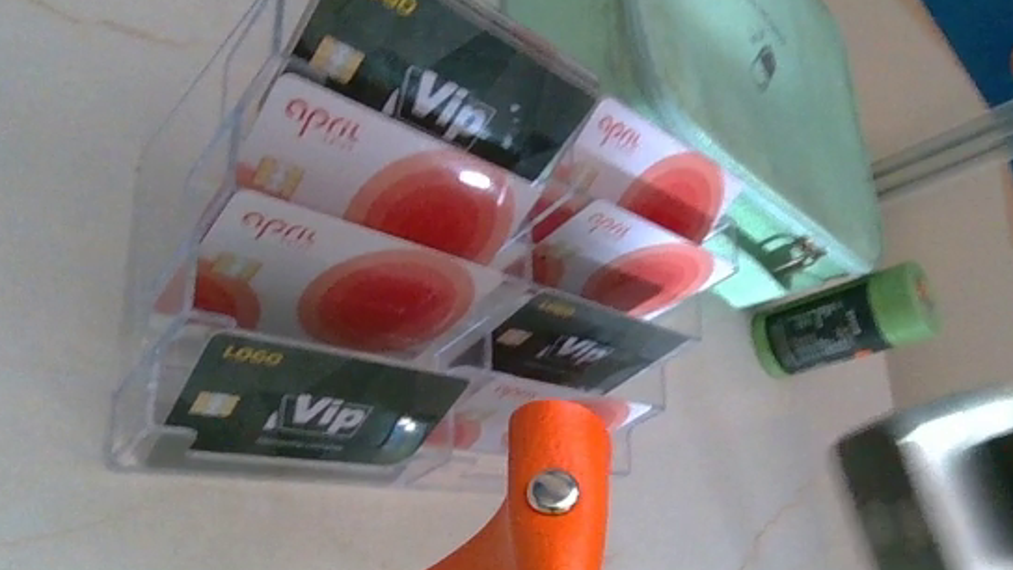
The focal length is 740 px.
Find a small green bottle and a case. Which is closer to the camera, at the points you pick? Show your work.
Small green bottle: at (883, 310), depth ≈ 44.3 cm
Case: at (691, 21), depth ≈ 35.4 cm
Compare the depths: 35.4 < 44.3
Closer to the camera: case
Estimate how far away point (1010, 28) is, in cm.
62.7
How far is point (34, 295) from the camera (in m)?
0.202
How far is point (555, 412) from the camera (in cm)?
10.0
